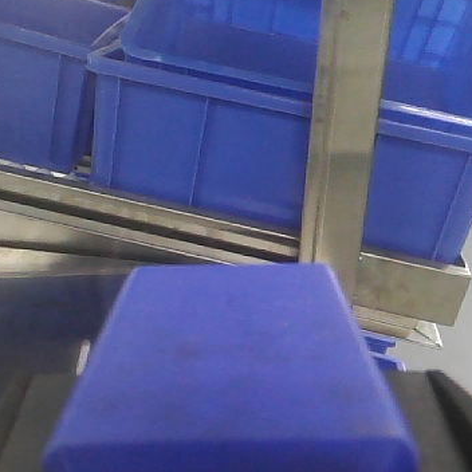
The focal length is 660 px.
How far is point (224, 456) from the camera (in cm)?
7.3
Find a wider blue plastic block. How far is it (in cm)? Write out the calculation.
Pixel: (231, 443)
Edges: (59, 422), (404, 422)
Size in pixels = 404 − 59 = 345 px
Physical size ≈ 3.9 cm
Depth = focal length × physical size / size in pixels = 660 × 3.9 / 345 = 7.5 cm
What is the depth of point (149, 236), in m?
0.750
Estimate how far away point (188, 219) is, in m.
0.752
